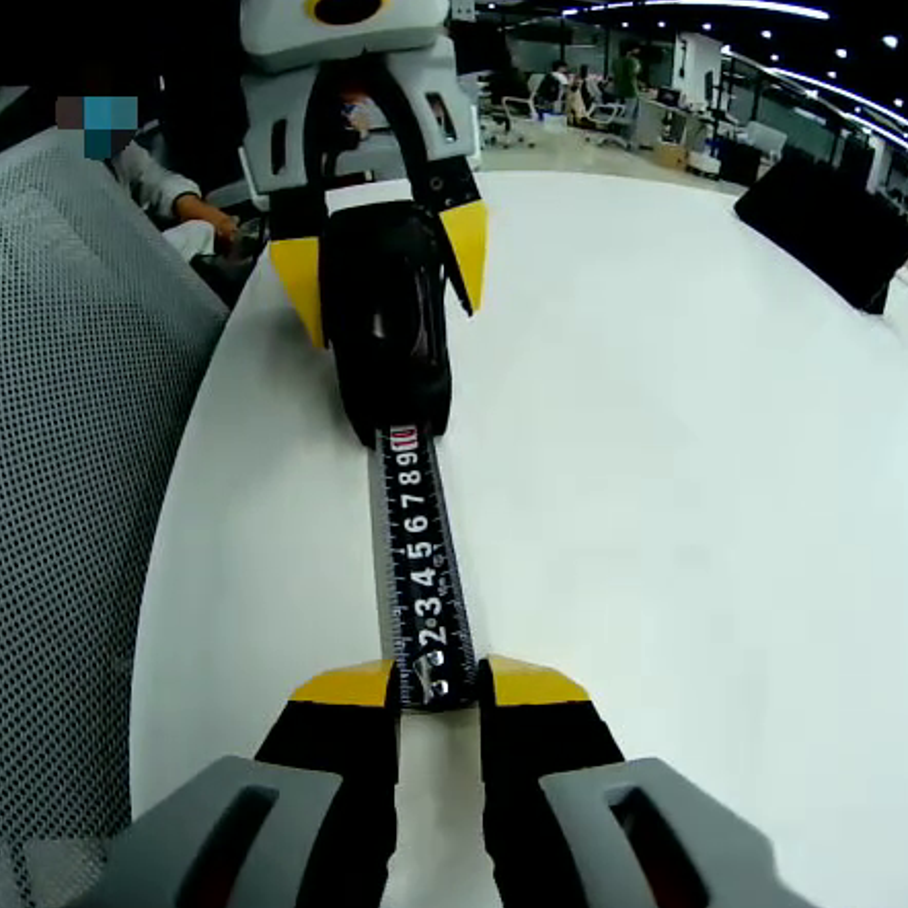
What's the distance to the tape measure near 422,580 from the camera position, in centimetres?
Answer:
The tape measure near 422,580 sits about 13.3 cm away.
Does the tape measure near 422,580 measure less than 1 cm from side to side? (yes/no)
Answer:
no
